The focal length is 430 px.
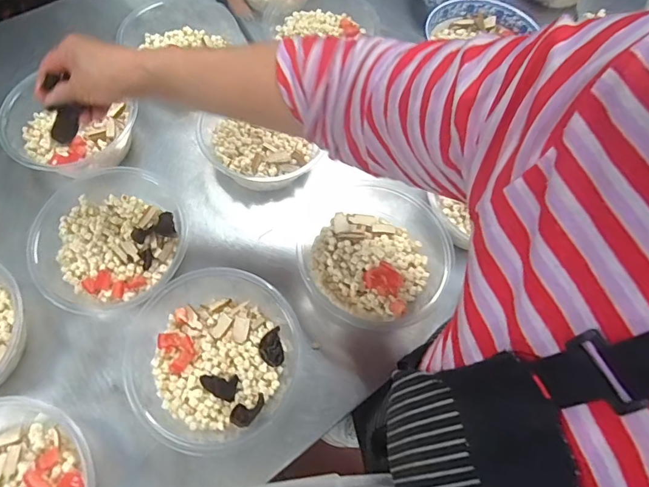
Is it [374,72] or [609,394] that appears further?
[374,72]

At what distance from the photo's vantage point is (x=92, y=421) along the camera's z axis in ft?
1.470

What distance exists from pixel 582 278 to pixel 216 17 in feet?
2.223

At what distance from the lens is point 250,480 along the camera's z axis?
44.7cm

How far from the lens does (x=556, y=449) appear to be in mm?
210

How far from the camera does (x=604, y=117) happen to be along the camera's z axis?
0.192m

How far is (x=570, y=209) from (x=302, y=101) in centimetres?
20.8

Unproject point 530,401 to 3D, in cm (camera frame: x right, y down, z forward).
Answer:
(9.3, 7.1, 21.7)

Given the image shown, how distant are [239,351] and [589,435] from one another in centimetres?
31.8

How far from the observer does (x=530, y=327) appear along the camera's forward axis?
22.3cm

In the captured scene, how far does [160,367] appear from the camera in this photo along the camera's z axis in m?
0.435

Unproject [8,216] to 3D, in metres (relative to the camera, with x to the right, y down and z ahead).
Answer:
(-0.416, -0.035, 0.526)

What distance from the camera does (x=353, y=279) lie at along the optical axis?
1.604 feet

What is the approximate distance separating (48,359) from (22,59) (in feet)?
1.576

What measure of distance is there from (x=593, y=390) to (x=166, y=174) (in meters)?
0.517

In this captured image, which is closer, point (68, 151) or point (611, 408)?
point (611, 408)

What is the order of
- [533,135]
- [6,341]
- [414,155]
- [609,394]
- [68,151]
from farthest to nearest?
1. [68,151]
2. [6,341]
3. [414,155]
4. [533,135]
5. [609,394]

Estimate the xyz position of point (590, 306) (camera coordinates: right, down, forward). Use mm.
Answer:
(114, 26, 202)

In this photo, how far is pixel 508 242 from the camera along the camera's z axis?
22.8 cm

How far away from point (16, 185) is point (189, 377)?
36.2cm

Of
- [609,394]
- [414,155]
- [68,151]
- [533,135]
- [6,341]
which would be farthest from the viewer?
[68,151]

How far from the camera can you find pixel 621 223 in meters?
0.190

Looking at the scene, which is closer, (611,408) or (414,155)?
(611,408)
